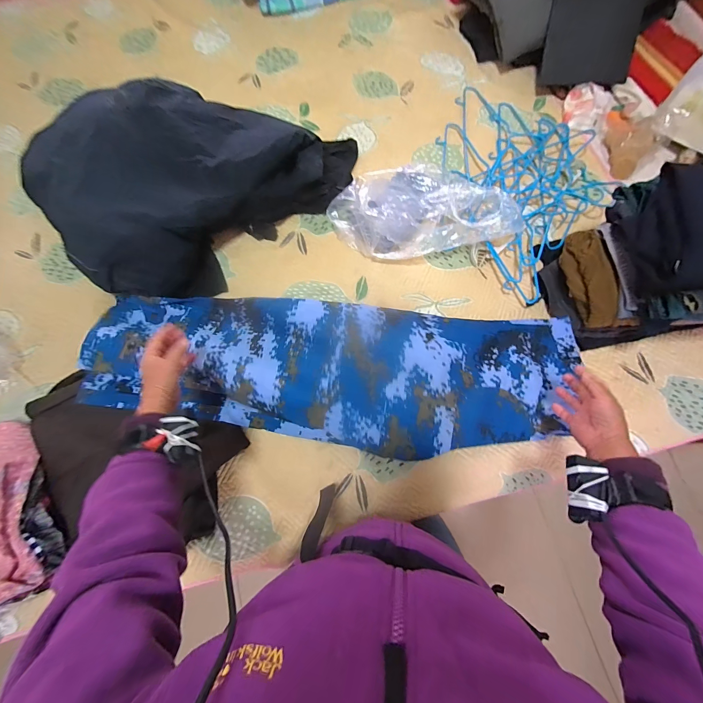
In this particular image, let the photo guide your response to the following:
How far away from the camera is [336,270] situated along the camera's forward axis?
0.771 metres

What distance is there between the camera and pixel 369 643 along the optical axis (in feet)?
0.658

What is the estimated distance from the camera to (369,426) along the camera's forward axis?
1.926 ft

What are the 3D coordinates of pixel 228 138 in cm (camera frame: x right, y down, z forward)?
(-27.6, -48.0, 70.4)

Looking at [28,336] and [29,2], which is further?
[29,2]

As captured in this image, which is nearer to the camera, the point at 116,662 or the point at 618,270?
the point at 116,662

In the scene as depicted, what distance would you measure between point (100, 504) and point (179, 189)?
61.9cm

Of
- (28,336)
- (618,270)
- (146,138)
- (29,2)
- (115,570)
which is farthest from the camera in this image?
(29,2)

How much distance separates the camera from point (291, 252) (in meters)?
0.789

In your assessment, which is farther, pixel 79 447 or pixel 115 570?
pixel 79 447

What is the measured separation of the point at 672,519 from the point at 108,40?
1.782 m

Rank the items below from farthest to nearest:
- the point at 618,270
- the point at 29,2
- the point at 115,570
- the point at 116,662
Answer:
1. the point at 29,2
2. the point at 618,270
3. the point at 115,570
4. the point at 116,662

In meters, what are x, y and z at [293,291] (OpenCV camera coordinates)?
(-0.140, -0.145, 0.753)

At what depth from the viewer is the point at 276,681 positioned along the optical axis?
18.2cm

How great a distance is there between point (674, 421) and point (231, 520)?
92.8cm

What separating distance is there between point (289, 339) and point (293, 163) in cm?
42.9

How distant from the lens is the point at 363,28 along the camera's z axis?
101.5cm

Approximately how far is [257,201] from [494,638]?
81.7 centimetres

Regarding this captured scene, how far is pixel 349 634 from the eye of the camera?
0.671 feet

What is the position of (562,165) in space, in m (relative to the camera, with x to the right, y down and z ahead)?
(0.540, -0.475, 0.800)

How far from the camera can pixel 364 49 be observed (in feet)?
3.267

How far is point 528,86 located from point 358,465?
46.37 inches

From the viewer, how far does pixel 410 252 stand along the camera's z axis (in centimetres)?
71.9
